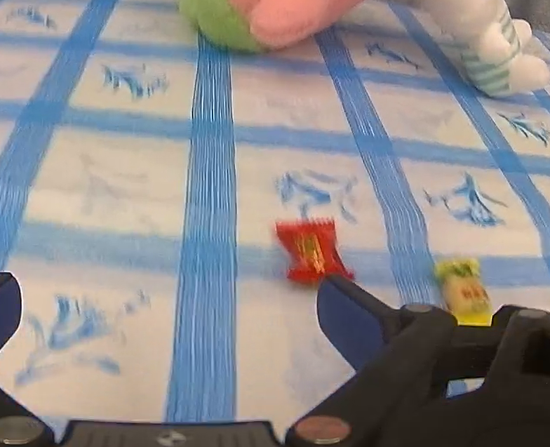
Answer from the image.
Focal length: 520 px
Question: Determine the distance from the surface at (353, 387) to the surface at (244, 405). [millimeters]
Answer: Approximately 150mm.

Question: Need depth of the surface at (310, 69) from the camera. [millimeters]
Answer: Approximately 435mm.

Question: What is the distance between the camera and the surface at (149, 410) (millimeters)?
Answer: Approximately 205mm.

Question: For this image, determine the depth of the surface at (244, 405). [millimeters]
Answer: Approximately 215mm.

